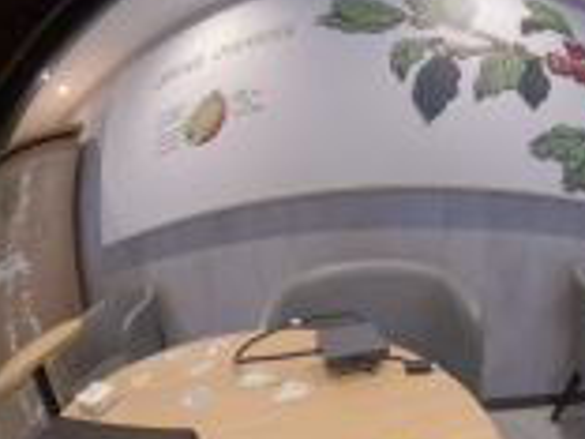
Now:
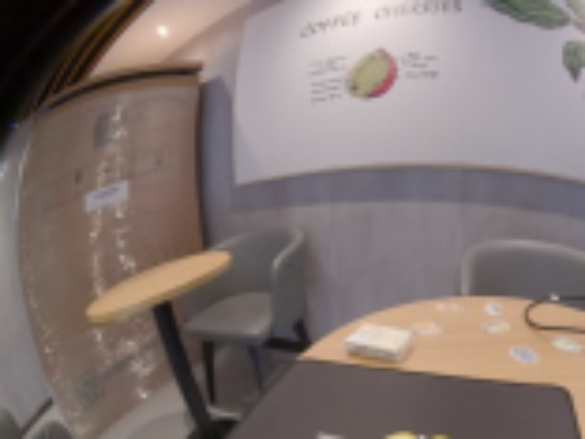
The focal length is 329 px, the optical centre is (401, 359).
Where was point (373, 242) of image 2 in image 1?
[215, 288]
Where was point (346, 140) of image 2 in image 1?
[184, 190]
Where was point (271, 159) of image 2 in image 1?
[128, 217]
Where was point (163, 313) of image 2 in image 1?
[40, 382]
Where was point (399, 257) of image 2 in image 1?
[240, 299]
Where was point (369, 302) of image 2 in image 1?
hidden
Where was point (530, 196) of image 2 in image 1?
[358, 215]
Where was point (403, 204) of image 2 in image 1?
[237, 245]
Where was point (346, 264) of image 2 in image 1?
[196, 314]
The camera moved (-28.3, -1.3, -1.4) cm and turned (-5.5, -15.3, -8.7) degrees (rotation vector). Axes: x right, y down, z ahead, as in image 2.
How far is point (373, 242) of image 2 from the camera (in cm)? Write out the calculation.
Match in image 1: (215, 288)
Lens distortion: too large to triangulate
Depth by eye: about 145.1 cm
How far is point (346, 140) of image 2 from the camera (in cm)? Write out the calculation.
Match in image 1: (184, 190)
Lens distortion: too large to triangulate
Depth by eye: about 117.7 cm
